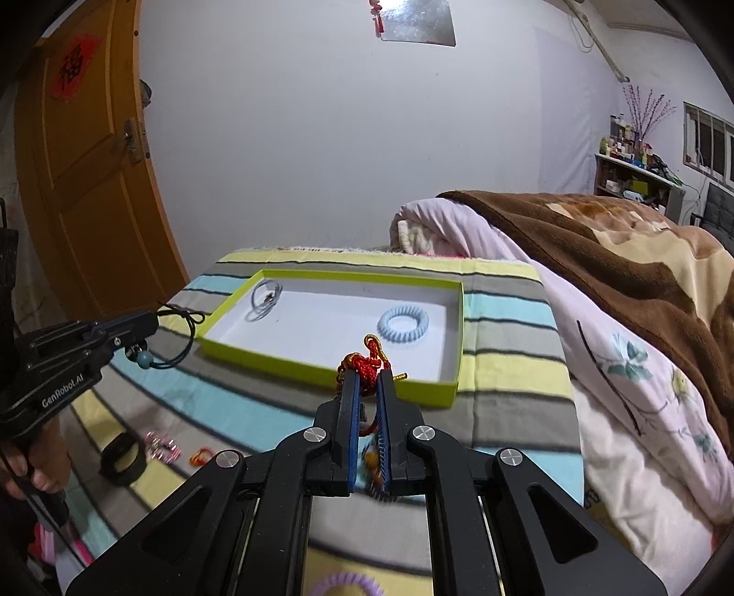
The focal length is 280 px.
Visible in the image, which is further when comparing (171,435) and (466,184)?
(466,184)

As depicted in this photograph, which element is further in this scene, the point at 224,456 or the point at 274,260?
the point at 274,260

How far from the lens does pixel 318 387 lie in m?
0.25

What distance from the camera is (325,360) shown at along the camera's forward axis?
27.7cm

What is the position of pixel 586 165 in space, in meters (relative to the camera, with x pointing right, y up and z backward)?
(1.640, 1.052, -1.395)

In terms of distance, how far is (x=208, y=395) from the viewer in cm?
24.8

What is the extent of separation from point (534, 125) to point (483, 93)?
414 millimetres

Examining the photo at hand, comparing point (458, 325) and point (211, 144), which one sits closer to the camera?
point (458, 325)

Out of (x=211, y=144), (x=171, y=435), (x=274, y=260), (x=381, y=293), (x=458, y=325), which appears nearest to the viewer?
(x=171, y=435)

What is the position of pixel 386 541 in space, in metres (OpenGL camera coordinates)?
(0.014, -0.153, -0.137)

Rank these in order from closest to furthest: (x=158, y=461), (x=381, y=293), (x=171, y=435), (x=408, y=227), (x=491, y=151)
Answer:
1. (x=158, y=461)
2. (x=171, y=435)
3. (x=381, y=293)
4. (x=408, y=227)
5. (x=491, y=151)

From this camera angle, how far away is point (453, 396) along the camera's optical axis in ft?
0.69

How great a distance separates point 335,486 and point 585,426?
388mm

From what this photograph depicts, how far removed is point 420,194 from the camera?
1.34m

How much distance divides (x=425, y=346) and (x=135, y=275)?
4.071ft

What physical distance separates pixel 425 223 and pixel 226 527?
2.262 feet

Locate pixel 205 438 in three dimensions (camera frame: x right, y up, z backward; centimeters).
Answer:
(-14.5, -11.9, -20.8)

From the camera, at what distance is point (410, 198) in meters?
1.34

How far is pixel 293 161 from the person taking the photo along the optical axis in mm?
1125

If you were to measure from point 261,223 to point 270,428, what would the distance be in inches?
48.30

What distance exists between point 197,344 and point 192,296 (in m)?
0.15

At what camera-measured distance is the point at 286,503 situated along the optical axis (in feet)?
0.16

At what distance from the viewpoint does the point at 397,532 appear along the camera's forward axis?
0.14 m
